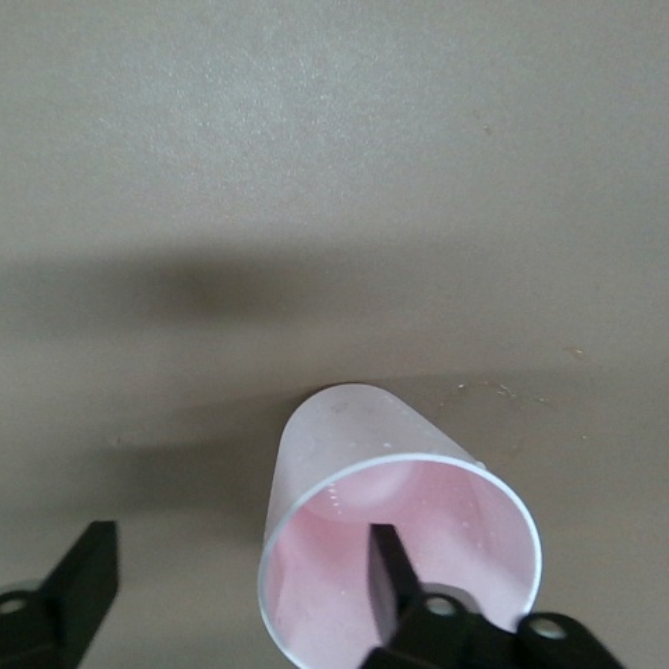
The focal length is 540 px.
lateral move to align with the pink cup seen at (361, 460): Right 3.1 cm.
